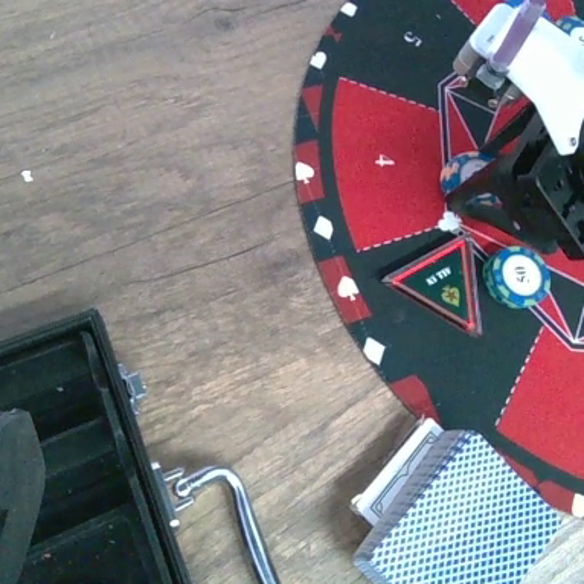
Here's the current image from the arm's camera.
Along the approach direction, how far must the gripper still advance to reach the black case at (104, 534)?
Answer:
about 5.0 in
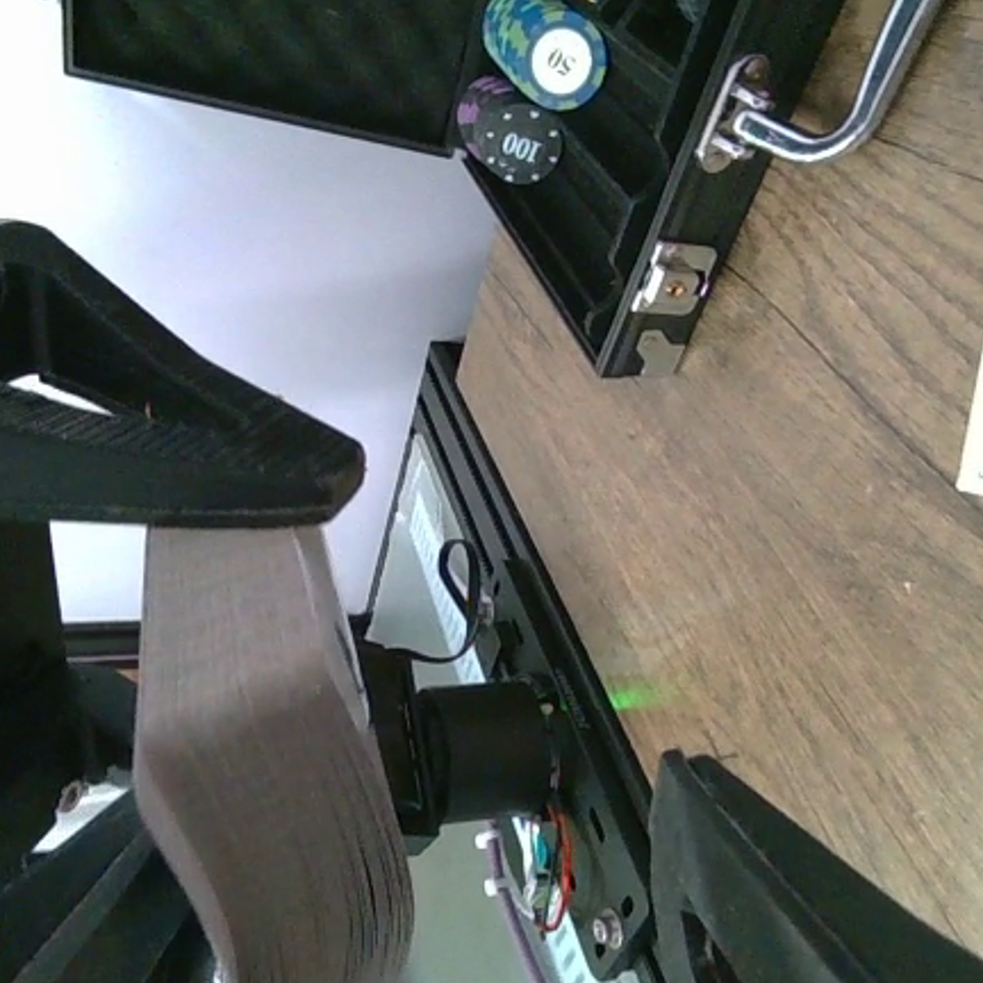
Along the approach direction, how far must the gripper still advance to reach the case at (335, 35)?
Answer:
about 17.0 in
